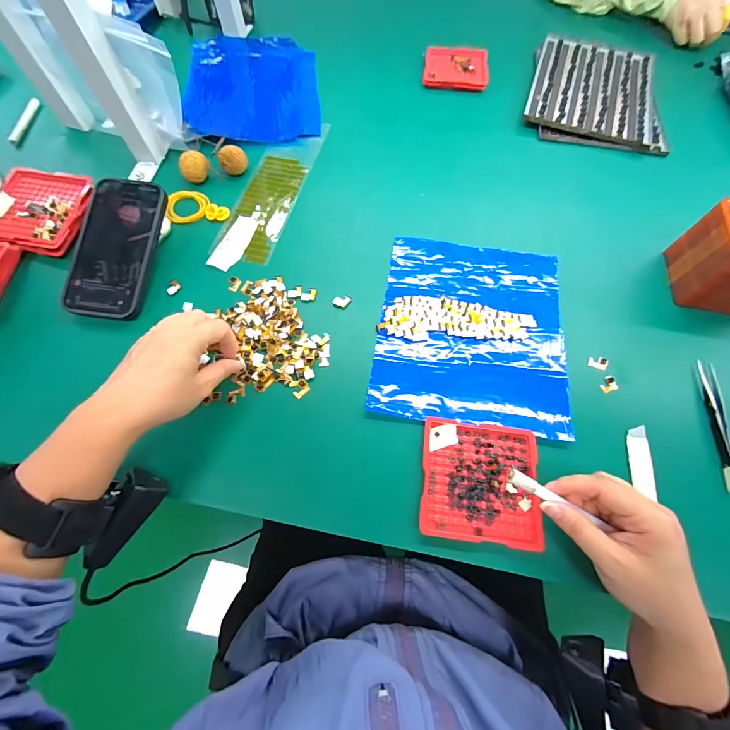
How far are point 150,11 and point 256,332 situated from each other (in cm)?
67.6

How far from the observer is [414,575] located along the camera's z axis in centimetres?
35.2

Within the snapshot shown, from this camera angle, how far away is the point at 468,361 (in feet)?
1.216

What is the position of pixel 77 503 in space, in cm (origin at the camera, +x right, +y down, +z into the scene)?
(-18.9, 9.1, 23.6)

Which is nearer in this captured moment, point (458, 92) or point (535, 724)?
point (535, 724)

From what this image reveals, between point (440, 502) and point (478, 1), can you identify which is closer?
point (440, 502)

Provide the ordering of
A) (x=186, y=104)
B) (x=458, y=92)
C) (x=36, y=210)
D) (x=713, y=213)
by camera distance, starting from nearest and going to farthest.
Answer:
(x=713, y=213)
(x=36, y=210)
(x=186, y=104)
(x=458, y=92)

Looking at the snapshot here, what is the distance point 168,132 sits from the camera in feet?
1.586

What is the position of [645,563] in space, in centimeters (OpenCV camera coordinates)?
(18.7, 13.3, 24.0)

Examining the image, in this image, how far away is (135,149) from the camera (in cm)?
46.7

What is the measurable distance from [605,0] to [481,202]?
55.1cm

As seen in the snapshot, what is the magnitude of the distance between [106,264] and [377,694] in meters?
0.450

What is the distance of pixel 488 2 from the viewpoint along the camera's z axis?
2.449ft

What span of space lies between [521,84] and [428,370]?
51.5 cm

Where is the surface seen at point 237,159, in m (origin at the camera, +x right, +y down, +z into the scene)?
(-0.166, -0.267, 0.467)

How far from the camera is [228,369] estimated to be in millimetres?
329

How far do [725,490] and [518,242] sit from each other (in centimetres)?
31.8

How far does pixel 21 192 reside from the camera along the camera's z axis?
43.1 cm

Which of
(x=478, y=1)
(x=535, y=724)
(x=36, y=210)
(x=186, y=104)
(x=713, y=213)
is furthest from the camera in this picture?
(x=478, y=1)

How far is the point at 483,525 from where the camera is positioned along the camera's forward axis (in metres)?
0.299

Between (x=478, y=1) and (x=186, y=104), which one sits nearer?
(x=186, y=104)

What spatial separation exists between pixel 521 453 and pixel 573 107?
0.537 metres

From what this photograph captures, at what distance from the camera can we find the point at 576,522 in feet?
0.866
